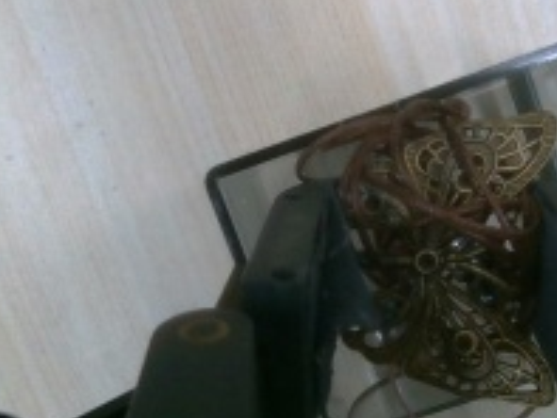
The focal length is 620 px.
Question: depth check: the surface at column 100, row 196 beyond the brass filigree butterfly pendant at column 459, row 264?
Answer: Yep.

